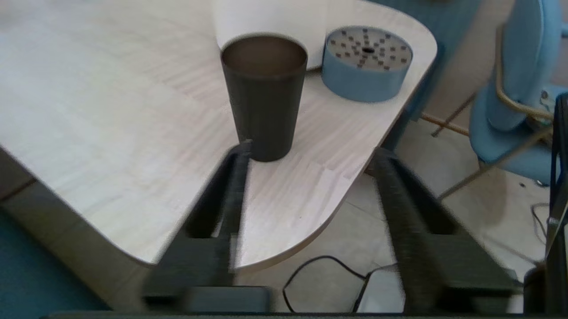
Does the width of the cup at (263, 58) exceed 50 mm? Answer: Yes.
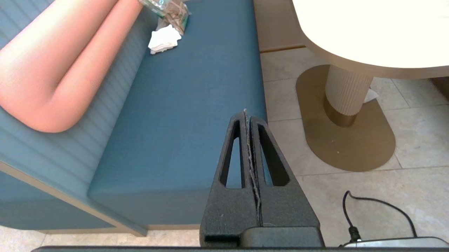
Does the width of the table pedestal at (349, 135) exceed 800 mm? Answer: No.
